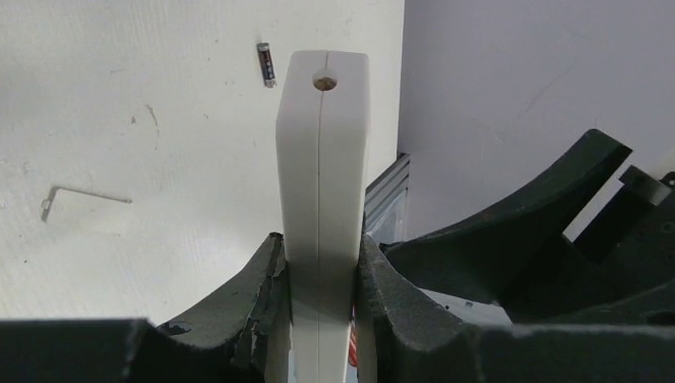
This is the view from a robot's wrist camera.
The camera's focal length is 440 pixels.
(1) Distance of point 138,309 from the lens?
A) 166.4 centimetres B) 76.9 centimetres C) 16.4 centimetres D) 35.5 centimetres
Solution: D
(2) 100 centimetres — is point 395,34 closer than that to the camera?
A) Yes B) No
Solution: A
(3) Given point 199,1 and point 400,209, return the one farther from the camera.
A) point 400,209 B) point 199,1
Solution: A
(4) So is point 456,172 further from the camera than 190 centimetres, would you say?
A) Yes B) No
Solution: B
(5) Find the depth of point 357,168.
A) 4.4 centimetres B) 9.5 centimetres
Solution: B
(6) How far away from the viewer does point 543,121 sit?
A) 69.9 centimetres B) 40.1 centimetres
Solution: A
(7) Roughly how far is point 395,34 from point 543,121 in the actual scene?
A) 27.1 centimetres B) 125.8 centimetres C) 58.4 centimetres D) 12.6 centimetres
Solution: A
